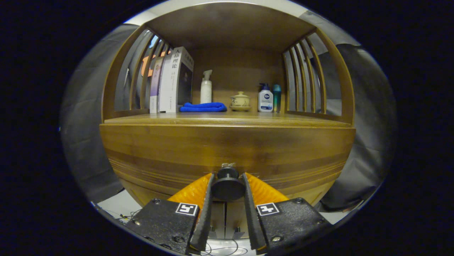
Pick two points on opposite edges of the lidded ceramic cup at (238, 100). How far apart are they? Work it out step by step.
Real size ≈ 6.8 cm
Edges: (230, 100), (249, 101)
Size in pixels = √((249 - 230)² + (101 - 100)²) = 19 px
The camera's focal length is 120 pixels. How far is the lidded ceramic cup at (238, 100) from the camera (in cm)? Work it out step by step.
Depth = focal length × real size / size in pixels = 120 × 6.8 / 19 = 42.9 cm
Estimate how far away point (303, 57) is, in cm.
26.4
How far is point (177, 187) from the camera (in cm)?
15.0
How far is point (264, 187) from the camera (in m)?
0.10
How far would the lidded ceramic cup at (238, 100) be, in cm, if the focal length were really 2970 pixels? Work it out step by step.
Depth = focal length × real size / size in pixels = 2970 × 6.8 / 19 = 1062.9 cm
